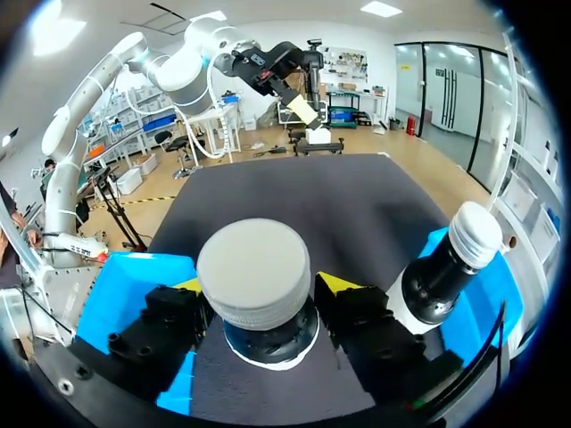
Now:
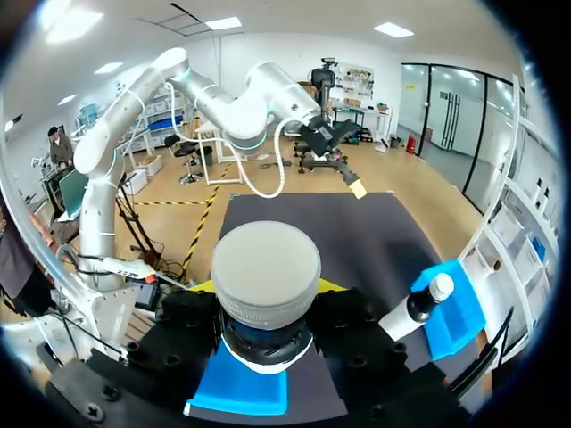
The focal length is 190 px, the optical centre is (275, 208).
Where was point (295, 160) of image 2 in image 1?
[290, 146]
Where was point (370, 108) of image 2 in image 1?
[366, 91]
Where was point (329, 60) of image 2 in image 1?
[315, 41]
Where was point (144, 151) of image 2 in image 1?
[140, 152]
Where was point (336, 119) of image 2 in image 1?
[331, 104]
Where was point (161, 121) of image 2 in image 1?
[155, 121]
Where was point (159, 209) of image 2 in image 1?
[151, 205]
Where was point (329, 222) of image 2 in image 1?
[299, 183]
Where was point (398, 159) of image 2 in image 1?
[398, 140]
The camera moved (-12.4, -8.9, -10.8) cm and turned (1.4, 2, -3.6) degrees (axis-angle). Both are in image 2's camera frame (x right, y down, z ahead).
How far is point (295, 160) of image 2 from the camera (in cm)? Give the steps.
Same point in image 1: (290, 146)
Lens distortion: small
Without the rotation = (290, 146) rotated by (-1.4, -2, 3.6) degrees = (287, 152)
Shift in x = 287 - 295 = -8 px, too small to triangulate
Estimated depth ≈ 278.1 cm
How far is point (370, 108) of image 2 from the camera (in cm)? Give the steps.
Same point in image 1: (366, 91)
Lens distortion: too large to triangulate
Estimated depth ≈ 359.2 cm
